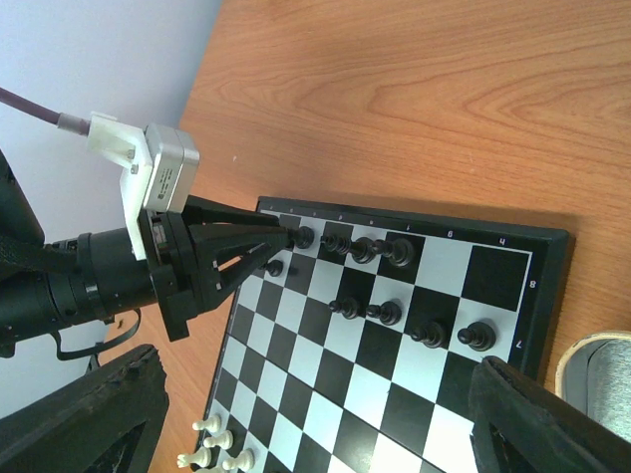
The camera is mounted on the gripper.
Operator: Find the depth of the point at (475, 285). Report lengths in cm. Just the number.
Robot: 22.1
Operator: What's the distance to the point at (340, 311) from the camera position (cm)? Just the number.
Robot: 27.2
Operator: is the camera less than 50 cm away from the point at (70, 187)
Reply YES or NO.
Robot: NO
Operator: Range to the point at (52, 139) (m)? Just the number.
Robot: 0.596
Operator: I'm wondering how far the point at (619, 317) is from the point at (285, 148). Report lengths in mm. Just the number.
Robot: 316
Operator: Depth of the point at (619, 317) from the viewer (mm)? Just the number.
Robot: 185
